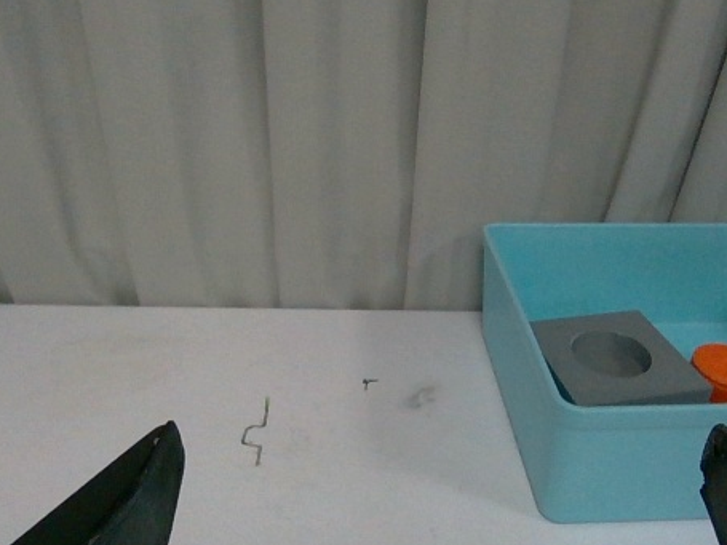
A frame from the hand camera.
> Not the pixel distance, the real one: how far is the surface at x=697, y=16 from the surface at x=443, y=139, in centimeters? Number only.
19.8
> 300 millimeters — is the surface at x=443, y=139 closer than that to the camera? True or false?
false
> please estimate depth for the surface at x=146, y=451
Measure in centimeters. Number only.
8.9
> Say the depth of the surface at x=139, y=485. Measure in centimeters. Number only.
8.3
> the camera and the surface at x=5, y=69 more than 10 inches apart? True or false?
true
